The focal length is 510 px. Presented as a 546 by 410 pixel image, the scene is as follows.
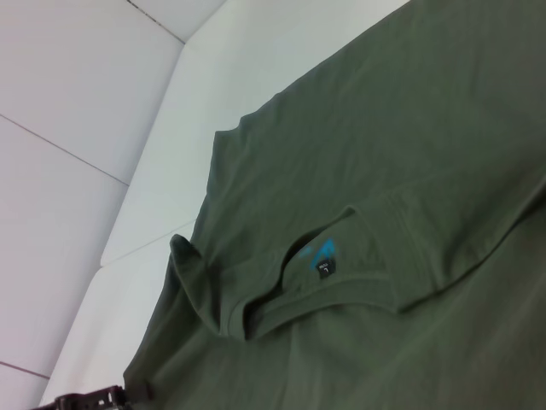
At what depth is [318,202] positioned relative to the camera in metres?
0.455

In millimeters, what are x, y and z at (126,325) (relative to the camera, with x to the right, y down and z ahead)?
(-205, 159, 702)

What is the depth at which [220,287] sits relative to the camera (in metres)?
0.494

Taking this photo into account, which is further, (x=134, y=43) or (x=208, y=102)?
(x=134, y=43)

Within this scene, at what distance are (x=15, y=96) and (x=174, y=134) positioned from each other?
295mm

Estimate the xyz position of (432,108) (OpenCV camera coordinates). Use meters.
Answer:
(0.118, -0.076, 0.400)

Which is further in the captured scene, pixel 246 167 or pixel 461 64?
pixel 246 167

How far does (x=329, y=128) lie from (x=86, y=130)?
0.694 meters

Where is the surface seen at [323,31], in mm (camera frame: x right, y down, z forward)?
(57, -221, 654)

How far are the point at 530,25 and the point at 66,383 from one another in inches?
29.61

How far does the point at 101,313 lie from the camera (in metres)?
0.805

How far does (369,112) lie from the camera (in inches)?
17.98

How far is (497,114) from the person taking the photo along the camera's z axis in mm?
350

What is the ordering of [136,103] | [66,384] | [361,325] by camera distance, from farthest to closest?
[136,103], [66,384], [361,325]

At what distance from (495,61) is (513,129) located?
0.066 meters

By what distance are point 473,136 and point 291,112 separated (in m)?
0.238

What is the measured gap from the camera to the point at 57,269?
92.6 cm

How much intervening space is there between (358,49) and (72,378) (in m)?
0.614

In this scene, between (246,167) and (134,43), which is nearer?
(246,167)

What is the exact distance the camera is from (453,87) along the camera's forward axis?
39.2 centimetres

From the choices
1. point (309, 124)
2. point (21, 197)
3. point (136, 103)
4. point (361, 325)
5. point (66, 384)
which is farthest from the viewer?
point (136, 103)

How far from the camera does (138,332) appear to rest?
0.657m

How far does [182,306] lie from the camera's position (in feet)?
1.659
